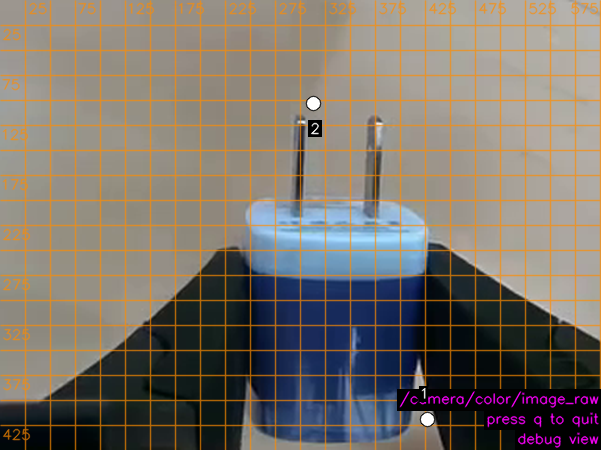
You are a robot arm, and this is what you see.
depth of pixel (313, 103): 138 millimetres
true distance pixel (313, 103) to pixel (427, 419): 85 millimetres
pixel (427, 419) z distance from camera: 159 millimetres
